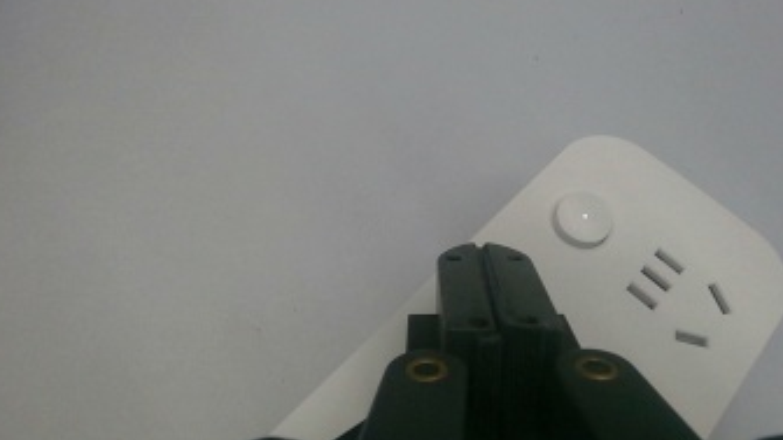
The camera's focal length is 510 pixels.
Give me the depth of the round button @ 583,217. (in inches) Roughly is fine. 5 inches
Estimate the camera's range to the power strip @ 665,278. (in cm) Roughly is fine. 12 centimetres
